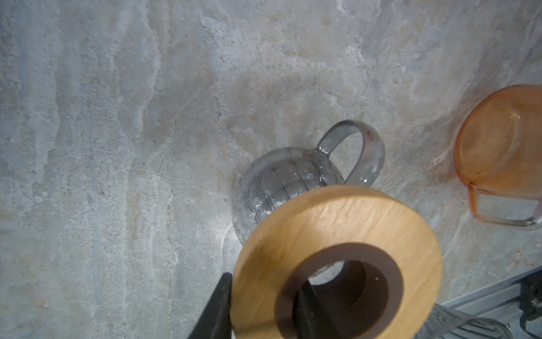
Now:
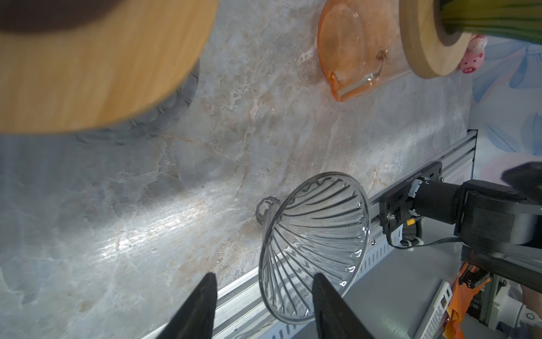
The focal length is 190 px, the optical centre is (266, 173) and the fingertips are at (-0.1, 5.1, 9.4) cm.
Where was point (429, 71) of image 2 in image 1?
out of view
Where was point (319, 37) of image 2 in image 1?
[458, 138]
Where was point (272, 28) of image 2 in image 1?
[405, 147]
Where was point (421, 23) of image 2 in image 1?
out of view
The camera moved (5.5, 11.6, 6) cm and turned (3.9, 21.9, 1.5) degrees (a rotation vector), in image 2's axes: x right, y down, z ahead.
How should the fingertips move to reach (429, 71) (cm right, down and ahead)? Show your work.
In image 1: out of view, so can't triangulate
Depth by eye: about 14.5 cm
Right of the camera: about 12.5 cm
Down from the camera: about -7.4 cm
Offset = (right, down, depth) - fingertips = (12.5, -7.4, 14.5) - (-0.1, 5.1, 9.4) = (12.6, -12.5, 5.1) cm
Between the fingers? no
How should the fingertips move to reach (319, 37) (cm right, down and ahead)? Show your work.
In image 1: (458, 138)
Lens distortion: small
Corrected for the turn = (458, 138) rotated by (-3.9, -21.9, -1.5) degrees = (347, 155)
Shift in y = 155 - 37 = 118 px
Pixels from centre = 155 - 173 = -18 px
Depth = (focal length * move down - pixels from centre * move ahead) / shift = (190 * 11.6 - (-18) * 6) / 118 = (2204 - (-108)) / 118 = 2312 / 118 = 19.6 cm
Right of the camera: about 5.4 cm
Down from the camera: about -13.2 cm
Offset = (right, down, depth) - fingertips = (5.4, -13.2, 19.6) - (-0.1, 5.1, 9.4) = (5.5, -18.3, 10.2) cm
Between the fingers? no
